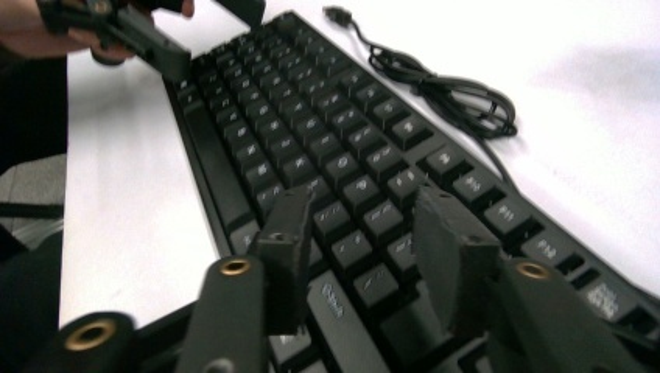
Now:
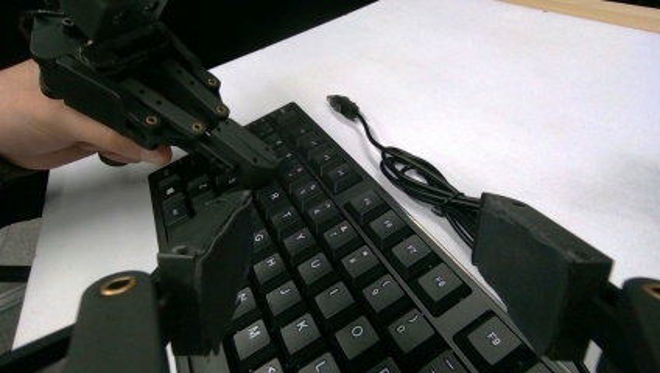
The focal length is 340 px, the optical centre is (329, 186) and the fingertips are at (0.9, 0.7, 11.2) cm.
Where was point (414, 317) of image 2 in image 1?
[385, 152]
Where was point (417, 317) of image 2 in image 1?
[388, 151]
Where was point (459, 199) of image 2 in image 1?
[432, 79]
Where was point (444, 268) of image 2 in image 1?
[413, 117]
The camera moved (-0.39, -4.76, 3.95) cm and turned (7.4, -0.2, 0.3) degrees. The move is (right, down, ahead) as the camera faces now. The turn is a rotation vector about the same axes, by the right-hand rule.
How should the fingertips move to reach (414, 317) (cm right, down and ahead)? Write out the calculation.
Match in image 1: (385, 152)
Lens distortion: small
Corrected for the turn = (385, 152) rotated by (-7.4, 0.2, -0.3) degrees = (386, 196)
Disparity in y = 196 - 317 = -121 px
Pixels from centre = 196 - 186 = 10 px
Depth = (focal length × move down - pixels from centre × move ahead) / disparity = (340 × (-4.76) - 10 × 3.95) / (-121) = (-1618.4 - 39.5) / (-121) = -1657.9 / (-121) = 13.7 cm
Right of the camera = (x - centre x) × depth / focal length = (414 - 329) × 13.7 / 340 = 3.4 cm
Down from the camera = (y - centre y) × depth / focal length = (317 - 186) × 13.7 / 340 = 5.3 cm
Offset = (right, down, depth) - fingertips = (3.4, 5.3, 13.7) - (0.9, 0.7, 11.2) = (2.5, 4.6, 2.5) cm
Is that point where the fingertips would close? no
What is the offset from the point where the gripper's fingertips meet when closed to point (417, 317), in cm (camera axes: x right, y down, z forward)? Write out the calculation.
Match in image 1: (388, 151)
Lens distortion: small
Corrected for the turn = (388, 151) rotated by (-7.4, 0.2, -0.3) degrees = (389, 195)
Disparity in y = 195 - 317 = -122 px
Pixels from centre = 195 - 186 = 9 px
Depth = (focal length × move down - pixels from centre × move ahead) / disparity = (340 × (-4.76) - 9 × 3.95) / (-122) = (-1618.4 - 35.55) / (-122) = -1653.95 / (-122) = 13.6 cm
Right of the camera = (x - centre x) × depth / focal length = (417 - 329) × 13.6 / 340 = 3.5 cm
Down from the camera = (y - centre y) × depth / focal length = (317 - 186) × 13.6 / 340 = 5.2 cm
Offset = (right, down, depth) - fingertips = (3.5, 5.2, 13.6) - (0.9, 0.7, 11.2) = (2.6, 4.5, 2.4) cm
Is that point where the fingertips would close? no
